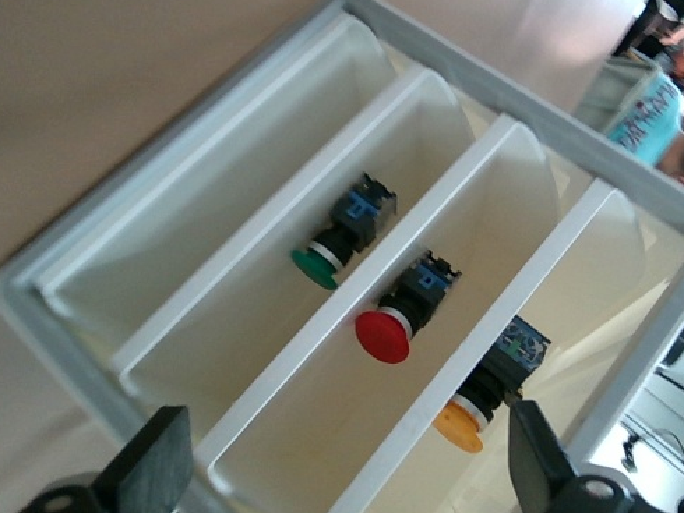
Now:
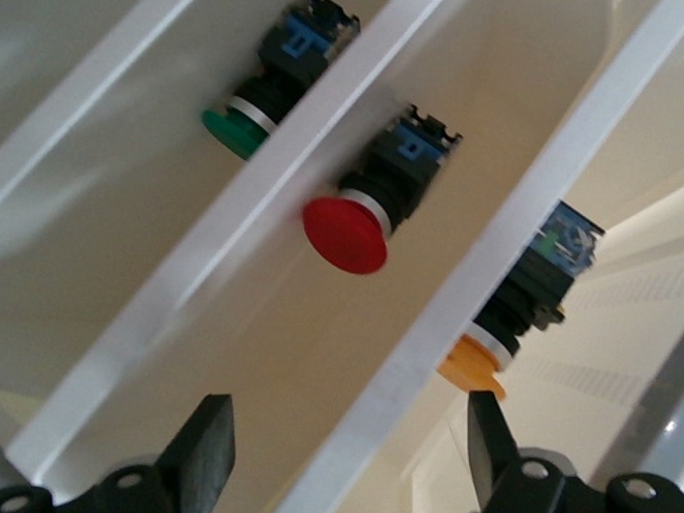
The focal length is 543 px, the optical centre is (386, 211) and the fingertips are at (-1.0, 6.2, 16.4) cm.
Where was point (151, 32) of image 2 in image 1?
[279, 210]
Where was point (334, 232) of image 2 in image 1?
[374, 334]
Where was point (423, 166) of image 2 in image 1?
[434, 293]
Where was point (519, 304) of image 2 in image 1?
[494, 387]
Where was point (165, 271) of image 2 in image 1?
[278, 360]
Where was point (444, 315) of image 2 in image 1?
[440, 388]
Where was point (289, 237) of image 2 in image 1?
[345, 337]
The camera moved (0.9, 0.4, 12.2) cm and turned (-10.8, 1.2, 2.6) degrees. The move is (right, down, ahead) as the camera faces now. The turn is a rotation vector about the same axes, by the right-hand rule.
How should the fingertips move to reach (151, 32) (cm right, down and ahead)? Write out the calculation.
Same point in image 1: (279, 210)
Lens distortion: small
Without the rotation = (279, 210) rotated by (10.8, -1.2, -2.6) degrees = (263, 111)
Parallax in x = 263 − 151 = 112 px
Pixels from centre = 263 − 386 = -123 px
Depth = (focal length × move right − pixels from centre × move ahead) ÷ parallax = (543 × 0.9 − (-123) × 12.2) ÷ 112 = (488.7 − (-1500.6)) ÷ 112 = 1989.3 ÷ 112 = 17.8 cm
Right of the camera = (x − centre x) × depth ÷ focal length = (151 − 386) × 17.8 ÷ 543 = -7.7 cm
Down from the camera = (y − centre y) × depth ÷ focal length = (32 − 211) × 17.8 ÷ 543 = -5.9 cm
From the fingertips = (right, down, depth) − fingertips = (-7.7, -5.9, 17.8) − (-1.0, 6.2, 16.4) = (-6.7, -12.1, 1.4) cm
Between the fingers? no
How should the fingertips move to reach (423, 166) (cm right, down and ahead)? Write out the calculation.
Same point in image 1: (434, 293)
Lens distortion: small
Without the rotation = (434, 293) rotated by (10.8, -1.2, -2.6) degrees = (423, 188)
Parallax in y = 188 − 166 = 22 px
Pixels from centre = 188 − 211 = -23 px
Depth = (focal length × move down − pixels from centre × move ahead) ÷ parallax = (543 × 0.4 − (-23) × 12.2) ÷ 22 = (217.2 − (-280.6)) ÷ 22 = 497.8 ÷ 22 = 22.6 cm
Right of the camera = (x − centre x) × depth ÷ focal length = (423 − 386) × 22.6 ÷ 543 = 1.5 cm
Down from the camera = (y − centre y) × depth ÷ focal length = (166 − 211) × 22.6 ÷ 543 = -1.9 cm
From the fingertips = (right, down, depth) − fingertips = (1.5, -1.9, 22.6) − (-1.0, 6.2, 16.4) = (2.5, -8.1, 6.2) cm
Between the fingers? no
